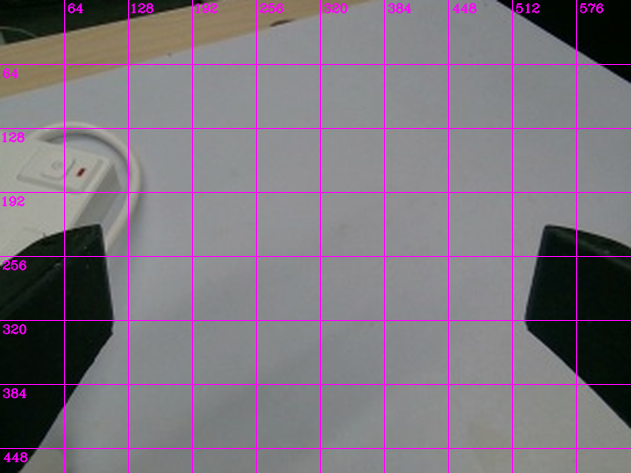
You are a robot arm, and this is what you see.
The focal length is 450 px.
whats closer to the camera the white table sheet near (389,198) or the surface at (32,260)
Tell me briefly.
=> Closer: the surface at (32,260)
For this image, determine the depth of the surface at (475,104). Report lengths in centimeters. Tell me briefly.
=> Roughly 39.8 cm from the viewpoint.
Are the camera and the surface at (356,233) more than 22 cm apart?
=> yes
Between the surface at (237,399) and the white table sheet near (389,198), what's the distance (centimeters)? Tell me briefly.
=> Around 16.8 cm.
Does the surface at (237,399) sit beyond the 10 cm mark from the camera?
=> yes
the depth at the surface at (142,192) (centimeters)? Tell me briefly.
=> Around 27.8 cm.
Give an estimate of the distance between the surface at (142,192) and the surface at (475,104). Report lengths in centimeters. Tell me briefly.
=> ~29.1 cm
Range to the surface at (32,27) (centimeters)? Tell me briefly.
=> Around 141.8 cm.
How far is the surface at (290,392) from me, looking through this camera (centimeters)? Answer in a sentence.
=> The depth is 22.0 cm.
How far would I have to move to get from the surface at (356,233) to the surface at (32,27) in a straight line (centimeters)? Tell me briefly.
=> Roughly 164.5 cm.
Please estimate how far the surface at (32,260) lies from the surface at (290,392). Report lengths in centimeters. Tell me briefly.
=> Approximately 16.9 cm.
